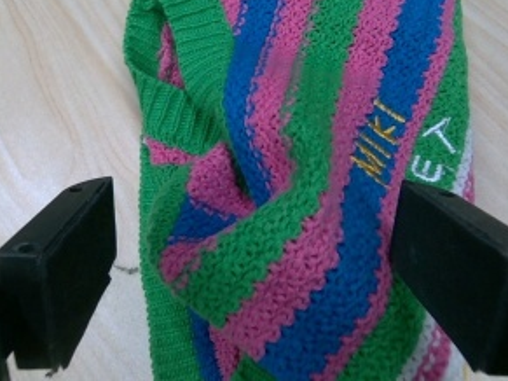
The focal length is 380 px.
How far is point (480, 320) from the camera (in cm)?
6.6
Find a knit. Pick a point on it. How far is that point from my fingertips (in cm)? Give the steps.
Where the fingertips would meet: pixel (246, 193), depth ~ 11.2 cm
Knit: pixel (294, 58), depth ~ 13.4 cm
Ahead = object depth - fingertip depth = 13.4 - 11.2 = 2.2 cm
Right of the fingertips ~ 1.9 cm
Down from the fingertips ~ -4.6 cm
Total distance = sqrt(ahead**2 + right**2 + down**2) = sqrt(2.2**2 + 1.9**2 + (-4.6)**2) = 5.4 cm
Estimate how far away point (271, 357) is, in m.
0.09
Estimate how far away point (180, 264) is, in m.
0.10
